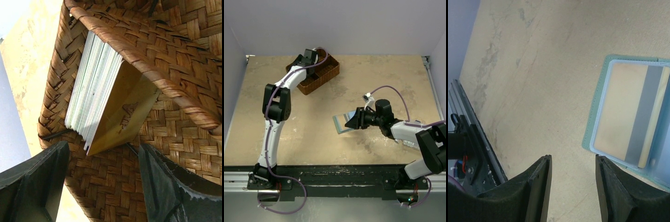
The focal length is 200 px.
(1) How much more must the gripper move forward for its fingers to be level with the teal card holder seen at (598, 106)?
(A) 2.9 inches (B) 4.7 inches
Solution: A
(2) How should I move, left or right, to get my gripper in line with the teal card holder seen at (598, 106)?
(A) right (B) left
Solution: A
